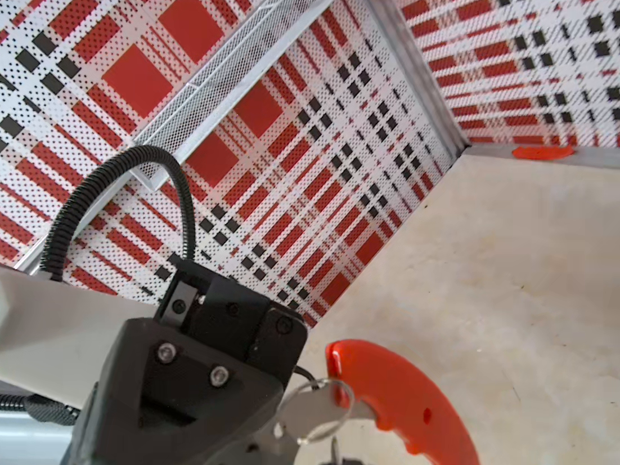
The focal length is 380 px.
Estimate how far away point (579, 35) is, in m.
0.507
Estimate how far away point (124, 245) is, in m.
0.635
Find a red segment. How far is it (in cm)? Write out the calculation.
Pixel: (188, 22)
Opposite edges: (175, 39), (208, 12)
Span in pixels = √((208 - 175)² + (39 - 12)²) = 43 px
True span ≈ 6.4 cm
Depth = focal length × true span / span in pixels = 380 × 6.4 / 43 = 56.6 cm
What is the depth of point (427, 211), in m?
0.753
